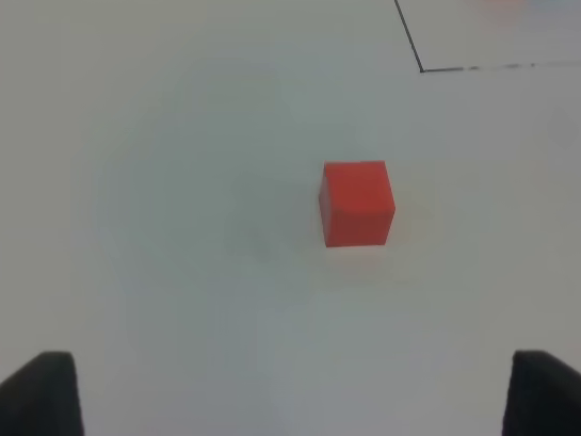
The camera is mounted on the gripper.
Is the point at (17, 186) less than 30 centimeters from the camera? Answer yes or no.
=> no
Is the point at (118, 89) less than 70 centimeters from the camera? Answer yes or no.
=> yes
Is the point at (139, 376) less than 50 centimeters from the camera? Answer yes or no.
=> yes
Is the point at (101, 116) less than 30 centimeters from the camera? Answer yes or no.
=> no
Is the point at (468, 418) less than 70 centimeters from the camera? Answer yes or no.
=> yes
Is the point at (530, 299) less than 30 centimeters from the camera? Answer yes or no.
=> no
